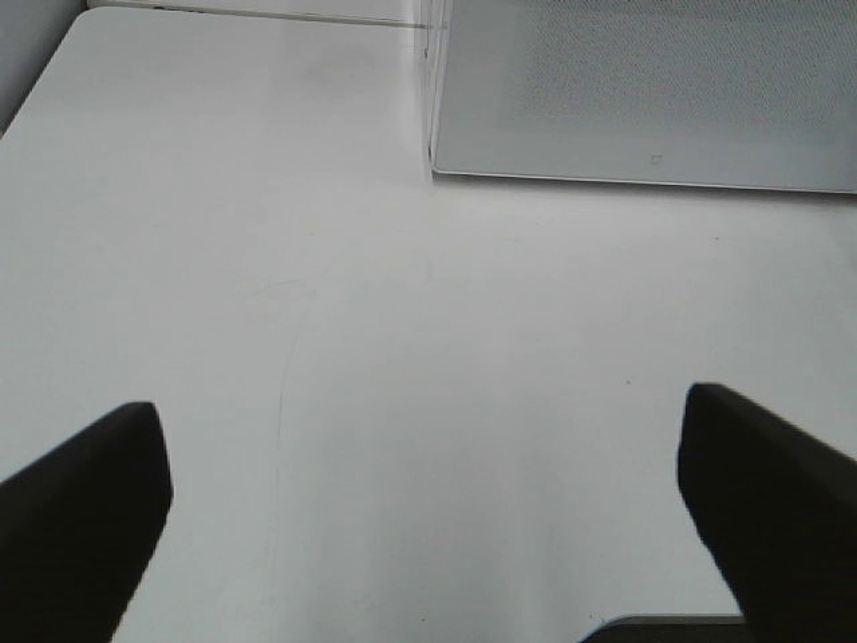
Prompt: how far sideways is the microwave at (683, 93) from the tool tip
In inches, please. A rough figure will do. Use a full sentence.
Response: The left-right offset of the microwave at (683, 93) with respect to the end effector is 7 in right.

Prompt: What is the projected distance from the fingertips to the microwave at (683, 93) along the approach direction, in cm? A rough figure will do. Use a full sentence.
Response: Looking down the gripper's axis, the fingertips are behind the microwave at (683, 93) by 39 cm.

